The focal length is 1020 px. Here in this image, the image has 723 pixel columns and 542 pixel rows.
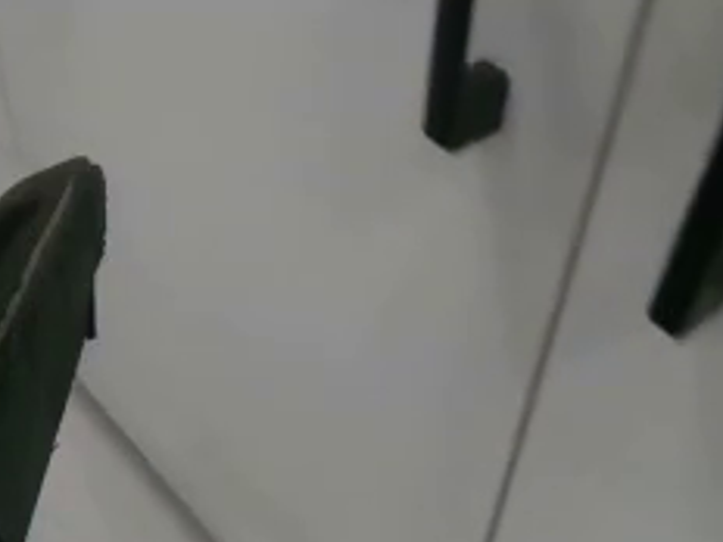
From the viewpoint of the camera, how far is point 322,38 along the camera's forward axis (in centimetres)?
31.3

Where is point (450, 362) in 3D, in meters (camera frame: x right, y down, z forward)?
(0.030, 0.030, 0.341)

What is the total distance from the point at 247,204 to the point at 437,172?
0.384 feet

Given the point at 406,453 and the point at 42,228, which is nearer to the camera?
the point at 42,228

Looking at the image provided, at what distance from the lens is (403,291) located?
342 mm

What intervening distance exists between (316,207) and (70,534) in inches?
23.04

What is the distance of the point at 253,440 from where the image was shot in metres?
0.51

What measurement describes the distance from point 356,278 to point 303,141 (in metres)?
0.05

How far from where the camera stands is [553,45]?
0.803 ft

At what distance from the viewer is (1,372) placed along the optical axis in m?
0.10

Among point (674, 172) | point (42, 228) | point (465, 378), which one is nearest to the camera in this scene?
point (42, 228)

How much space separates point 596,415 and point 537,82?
0.10m

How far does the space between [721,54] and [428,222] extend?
0.400ft

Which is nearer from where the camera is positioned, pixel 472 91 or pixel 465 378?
pixel 472 91

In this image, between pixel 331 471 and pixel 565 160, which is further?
pixel 331 471

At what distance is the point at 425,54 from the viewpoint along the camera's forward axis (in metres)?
0.28

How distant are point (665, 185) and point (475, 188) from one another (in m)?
0.07

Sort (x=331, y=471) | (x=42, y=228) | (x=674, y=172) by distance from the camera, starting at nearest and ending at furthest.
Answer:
(x=42, y=228)
(x=674, y=172)
(x=331, y=471)

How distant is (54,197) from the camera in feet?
0.38

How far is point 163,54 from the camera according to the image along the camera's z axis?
1.301ft

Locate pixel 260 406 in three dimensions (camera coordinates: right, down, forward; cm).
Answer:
(-4.7, 6.2, 48.0)

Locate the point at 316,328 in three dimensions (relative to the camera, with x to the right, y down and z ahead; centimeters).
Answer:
(-1.8, 2.2, 40.1)

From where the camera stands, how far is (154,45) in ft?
1.31
